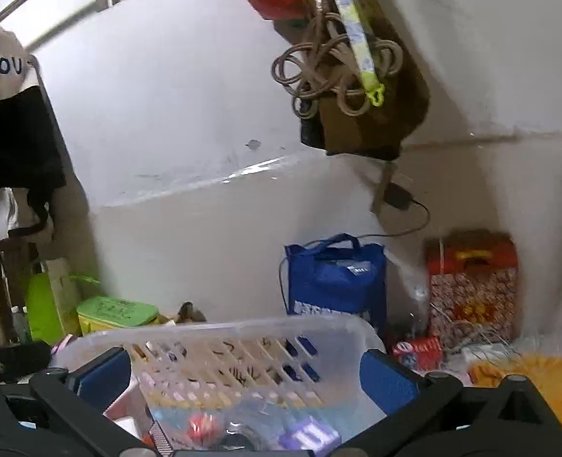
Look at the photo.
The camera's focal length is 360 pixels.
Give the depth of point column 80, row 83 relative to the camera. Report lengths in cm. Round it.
100 centimetres
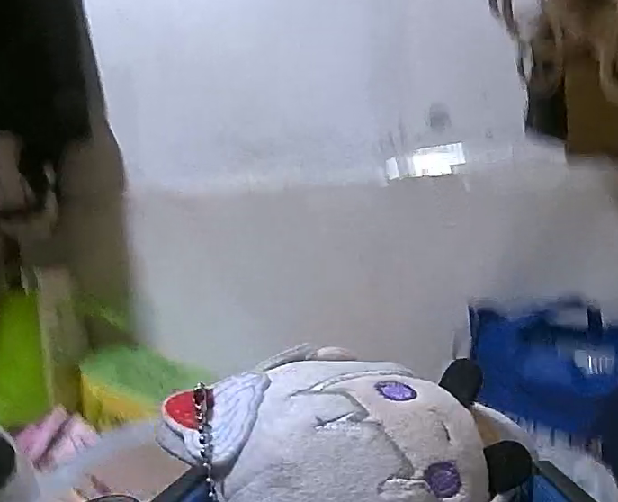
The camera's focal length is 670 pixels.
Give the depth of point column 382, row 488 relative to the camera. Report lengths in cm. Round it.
11 centimetres
